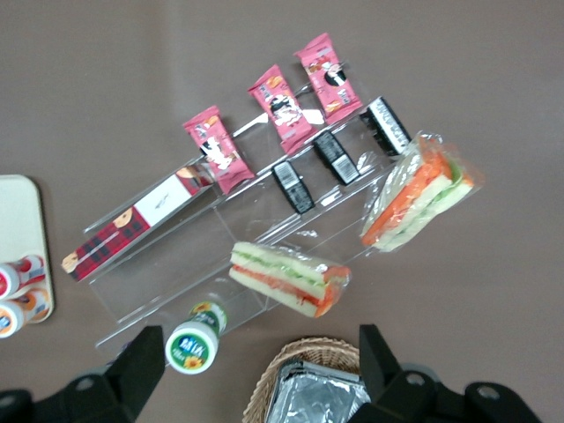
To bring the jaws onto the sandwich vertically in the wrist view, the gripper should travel 4.2 cm up.
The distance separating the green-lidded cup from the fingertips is 25.4 cm.
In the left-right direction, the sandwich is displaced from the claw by 14.1 cm right.
